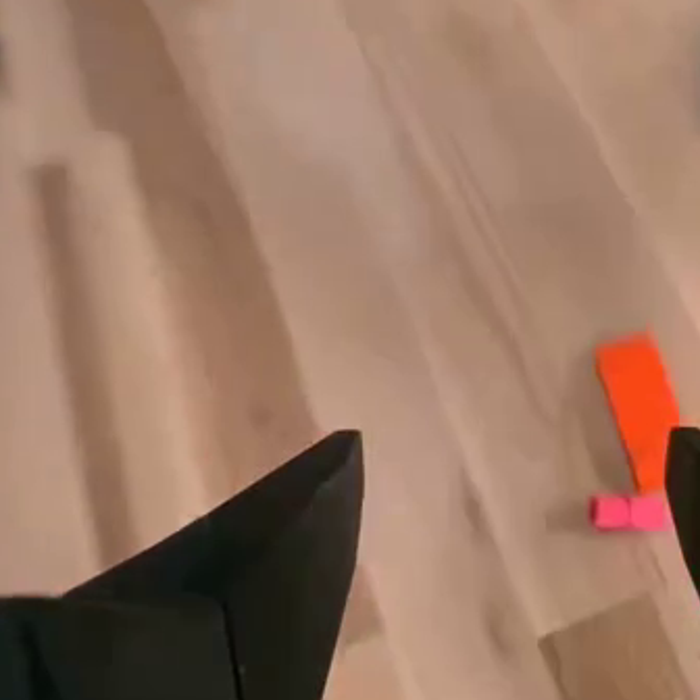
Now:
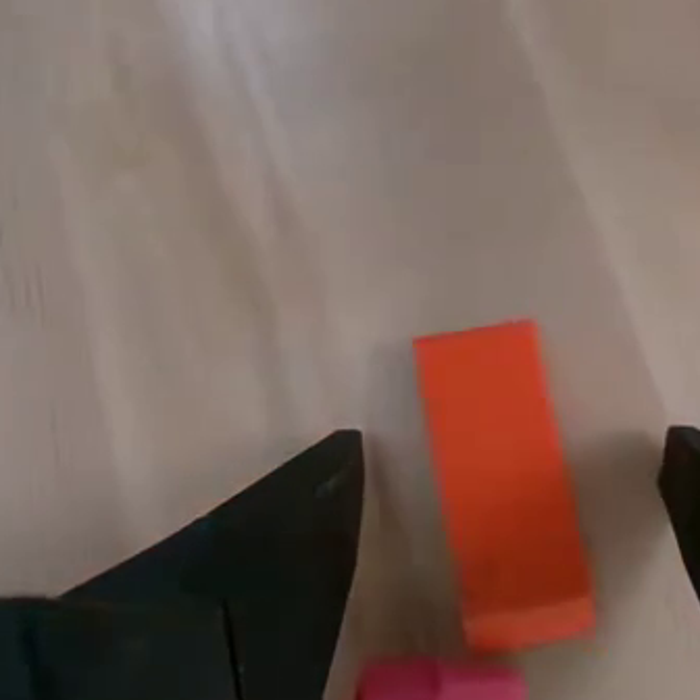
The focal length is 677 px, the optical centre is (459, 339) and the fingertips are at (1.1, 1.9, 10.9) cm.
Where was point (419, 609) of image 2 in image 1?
[611, 469]
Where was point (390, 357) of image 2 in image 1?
[580, 364]
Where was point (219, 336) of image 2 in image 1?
[495, 361]
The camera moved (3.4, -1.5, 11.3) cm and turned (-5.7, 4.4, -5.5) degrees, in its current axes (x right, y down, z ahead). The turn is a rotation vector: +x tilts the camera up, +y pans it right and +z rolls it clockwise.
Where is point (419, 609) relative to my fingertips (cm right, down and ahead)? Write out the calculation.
Match in image 1: (611, 469)
Lens distortion: small
With the camera's turn undone = (611, 469) rotated by (5.7, -4.4, 5.5) degrees = (546, 410)
Shift in y = 410 - 609 = -199 px
Pixels from centre = 410 - 339 = 71 px
Depth = (focal length * move down - pixels from centre * move ahead) / shift = (677 * (-1.5) - 71 * 11.3) / (-199) = (-1015.5 - 802.3) / (-199) = -1817.8 / (-199) = 9.1 cm
Right of the camera = (x - centre x) * depth / focal length = (419 - 459) * 9.1 / 677 = -0.5 cm
Down from the camera = (y - centre y) * depth / focal length = (609 - 339) * 9.1 / 677 = 3.6 cm
Offset = (right, down, depth) - fingertips = (-0.5, 3.6, 9.1) - (1.1, 1.9, 10.9) = (-1.6, 1.7, -1.8) cm
Between the fingers? maybe
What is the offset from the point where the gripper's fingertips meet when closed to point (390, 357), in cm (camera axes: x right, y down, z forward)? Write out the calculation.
Match in image 1: (580, 364)
Lens distortion: small
With the camera's turn undone = (580, 364) rotated by (5.7, -4.4, 5.5) degrees = (527, 306)
Shift in x = 527 - 390 = 137 px
Pixels from centre = 527 - 459 = 68 px
Depth = (focal length * move right - pixels from centre * move ahead) / shift = (677 * 3.4 - 68 * 11.3) / 137 = (2301.8 - 768.4) / 137 = 1533.4 / 137 = 11.2 cm
Right of the camera = (x - centre x) * depth / focal length = (390 - 459) * 11.2 / 677 = -1.1 cm
Down from the camera = (y - centre y) * depth / focal length = (357 - 339) * 11.2 / 677 = 0.3 cm
Offset = (right, down, depth) - fingertips = (-1.1, 0.3, 11.2) - (1.1, 1.9, 10.9) = (-2.2, -1.6, 0.3) cm
Between the fingers? maybe
